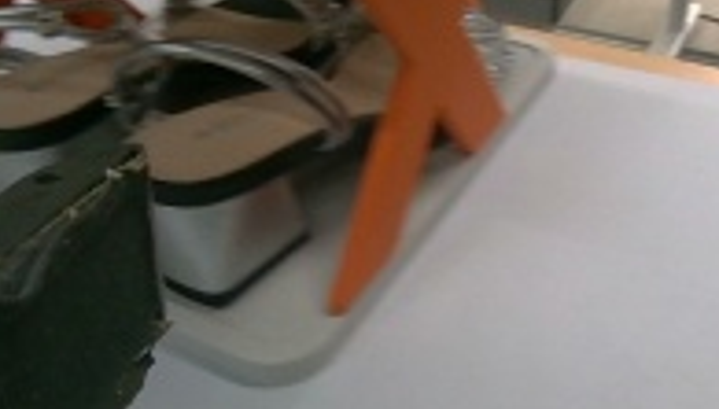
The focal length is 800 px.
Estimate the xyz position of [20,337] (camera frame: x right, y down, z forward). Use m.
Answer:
(-0.027, 0.011, 0.072)

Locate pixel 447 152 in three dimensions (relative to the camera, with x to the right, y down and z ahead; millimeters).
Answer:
(41, -24, 366)

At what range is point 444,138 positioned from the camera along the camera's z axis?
0.369 metres

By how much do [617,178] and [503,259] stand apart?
77 millimetres

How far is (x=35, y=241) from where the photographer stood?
7.4 centimetres

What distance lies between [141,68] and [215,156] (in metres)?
0.066

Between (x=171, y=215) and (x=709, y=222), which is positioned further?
(x=709, y=222)

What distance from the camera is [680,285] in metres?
0.306

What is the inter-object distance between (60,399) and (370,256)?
222mm

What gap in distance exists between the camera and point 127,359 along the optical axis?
8.8cm

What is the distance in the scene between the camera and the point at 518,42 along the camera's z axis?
0.441 m

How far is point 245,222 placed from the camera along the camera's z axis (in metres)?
0.297

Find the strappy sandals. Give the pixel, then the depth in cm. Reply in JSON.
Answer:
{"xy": [193, 112], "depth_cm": 31.6}

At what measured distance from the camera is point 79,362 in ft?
0.261

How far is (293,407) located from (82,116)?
14.3cm

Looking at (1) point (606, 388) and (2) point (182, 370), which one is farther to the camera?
(2) point (182, 370)

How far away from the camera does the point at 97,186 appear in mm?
83

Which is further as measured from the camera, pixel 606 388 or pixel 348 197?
pixel 348 197
